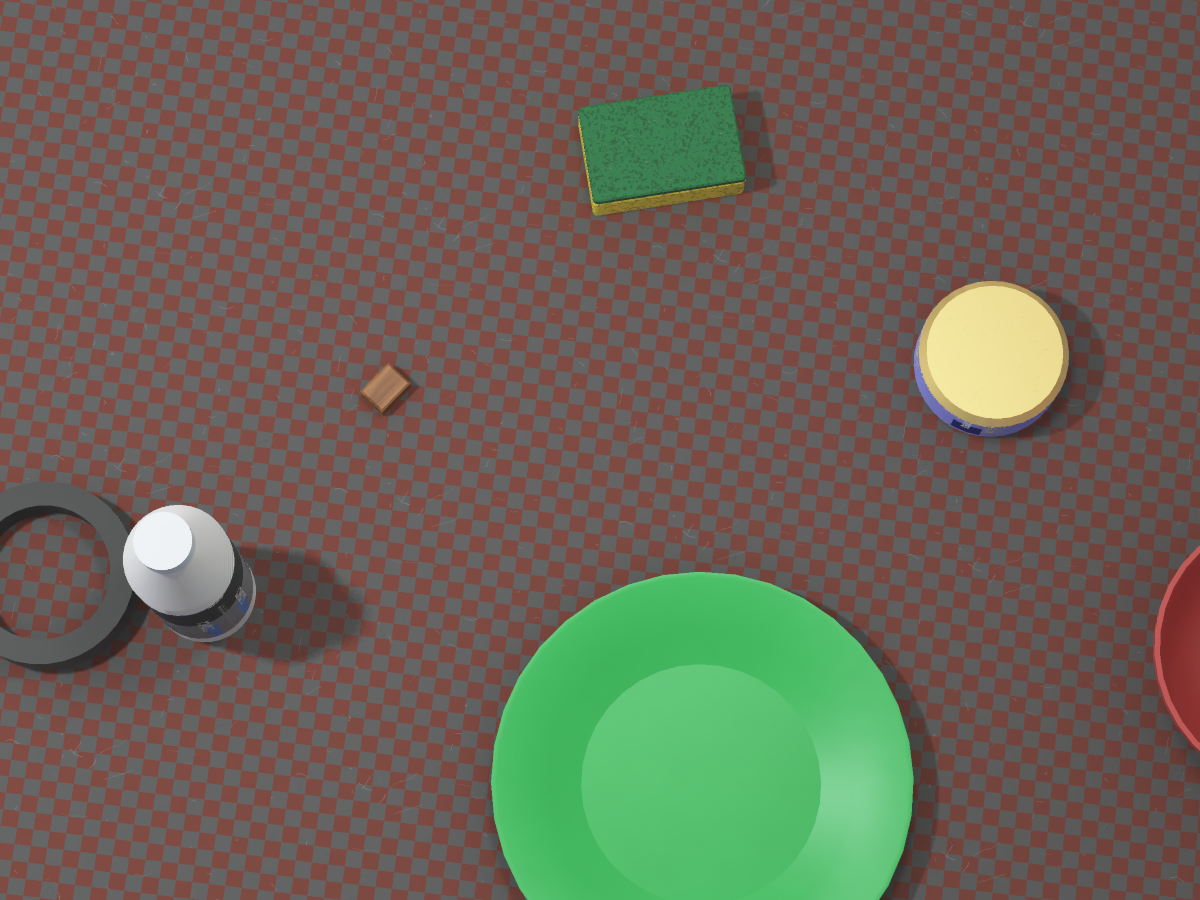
How far is the can at pixel (x=991, y=358) from where the picture was taken? Answer: 1.66 m
How far is the block at pixel (x=385, y=389) from where the picture was taken? Answer: 1.68 m
How far is point (x=621, y=627) from where the picture was taken? Answer: 1.64 m
How far is point (x=582, y=622) from where the picture was taken? Answer: 1.64 m
How far is the sponge at pixel (x=661, y=150) from where the picture was taken? Answer: 1.68 m
How far is point (x=853, y=717) from where the picture was taken? Answer: 1.64 m
